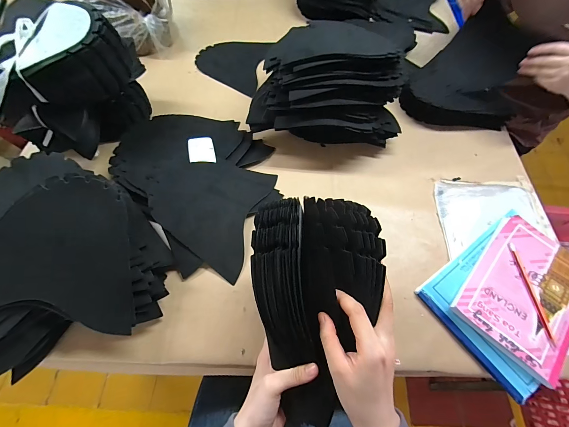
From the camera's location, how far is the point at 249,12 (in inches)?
35.12

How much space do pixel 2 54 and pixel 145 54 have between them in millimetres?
405

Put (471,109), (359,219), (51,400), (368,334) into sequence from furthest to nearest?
(51,400), (471,109), (359,219), (368,334)

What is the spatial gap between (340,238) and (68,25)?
58.9 centimetres

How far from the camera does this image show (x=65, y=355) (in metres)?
0.446

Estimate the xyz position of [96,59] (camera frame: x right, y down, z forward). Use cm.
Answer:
(-33.8, -27.7, 48.3)

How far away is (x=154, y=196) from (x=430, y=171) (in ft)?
1.984

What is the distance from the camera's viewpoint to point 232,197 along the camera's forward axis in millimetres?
543

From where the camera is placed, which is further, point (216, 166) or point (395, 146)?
point (395, 146)

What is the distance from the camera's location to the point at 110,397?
1.014m

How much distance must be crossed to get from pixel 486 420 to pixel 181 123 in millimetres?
1463

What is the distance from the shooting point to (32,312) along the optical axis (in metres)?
0.408

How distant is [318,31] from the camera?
56.4 centimetres

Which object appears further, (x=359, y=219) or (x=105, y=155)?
(x=105, y=155)

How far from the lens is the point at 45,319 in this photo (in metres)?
0.421

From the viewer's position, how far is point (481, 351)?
44.8 centimetres

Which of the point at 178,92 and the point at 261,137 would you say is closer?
the point at 261,137

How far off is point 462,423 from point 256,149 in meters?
1.311

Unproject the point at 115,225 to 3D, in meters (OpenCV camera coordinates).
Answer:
(-0.268, 0.020, 0.427)

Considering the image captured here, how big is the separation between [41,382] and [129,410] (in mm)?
359

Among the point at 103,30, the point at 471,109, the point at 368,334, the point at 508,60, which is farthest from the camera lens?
the point at 471,109

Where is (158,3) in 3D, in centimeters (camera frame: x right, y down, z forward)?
(-33.0, -55.0, 70.3)

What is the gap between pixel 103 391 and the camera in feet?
3.346
